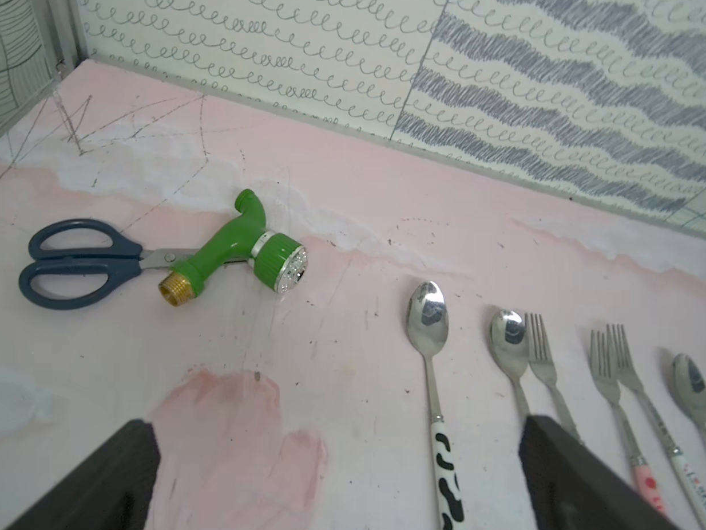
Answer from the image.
(1) Tell me the gap between the fingertips and the green plastic hose nozzle at (x=240, y=255). [inches] Leave out the unit.
Solution: 8.8
(2) What is the projected distance from the fingertips to the cow-patch-handled steel spoon at (x=435, y=381) along the approach direction? [inches] Leave out the unit.
Solution: 5.9
(3) How far is the cow-patch-handled steel spoon at (x=435, y=381) displaced sideways from the gripper fingers? [inches] Leave out the unit. Count right as positive.
Solution: +2.9
